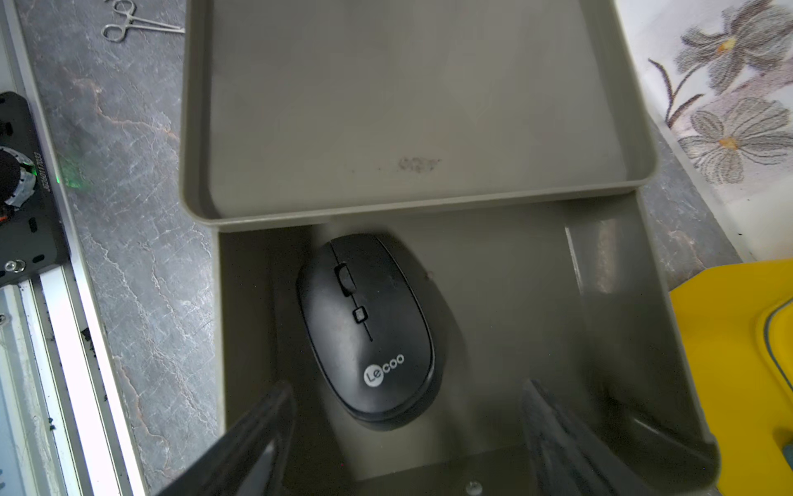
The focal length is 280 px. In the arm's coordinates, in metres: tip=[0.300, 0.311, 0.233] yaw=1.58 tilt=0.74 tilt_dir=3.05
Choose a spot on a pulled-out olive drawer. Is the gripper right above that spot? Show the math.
Pulled-out olive drawer: at (514, 278)
Spot straight below the gripper: (395, 377)
Gap right in the image ≈ 0.074 m
Gap up in the image ≈ 0.048 m
Image right, in the arm's axes = (cos(yaw), sin(yaw)) = (cos(1.58), sin(1.58)) = (-0.009, 1.000)
Image up, in the arm's axes = (-sin(yaw), cos(yaw)) = (-1.000, -0.009)
Move = gap right * image right + gap up * image up = 0.074 * (-0.009, 1.000) + 0.048 * (-1.000, -0.009) = (-0.049, 0.074) m
Goal = tip + move = (0.300, 0.311) + (-0.049, 0.074) = (0.251, 0.385) m
Distance to move = sqrt((-0.049)^2 + 0.074^2) = 0.089 m
Lined up (within 0.02 m)? 0.089 >= 0.02, so no
